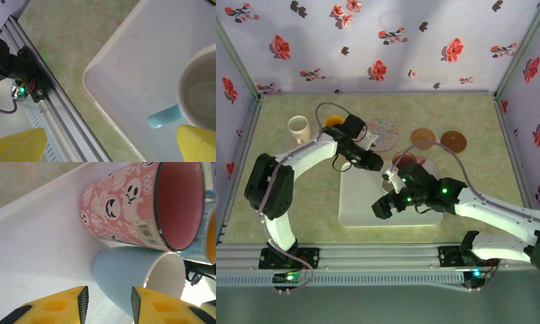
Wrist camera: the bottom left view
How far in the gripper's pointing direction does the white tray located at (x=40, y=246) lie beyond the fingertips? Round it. Roughly 6 centimetres.
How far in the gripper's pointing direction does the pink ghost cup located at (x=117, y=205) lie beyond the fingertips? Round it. Roughly 4 centimetres.
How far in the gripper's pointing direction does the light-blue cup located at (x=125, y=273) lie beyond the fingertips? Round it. Roughly 3 centimetres.
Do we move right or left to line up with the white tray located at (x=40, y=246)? Left.
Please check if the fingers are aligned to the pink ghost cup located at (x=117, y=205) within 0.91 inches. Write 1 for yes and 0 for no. 0
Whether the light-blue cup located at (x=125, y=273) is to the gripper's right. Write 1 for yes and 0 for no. 1
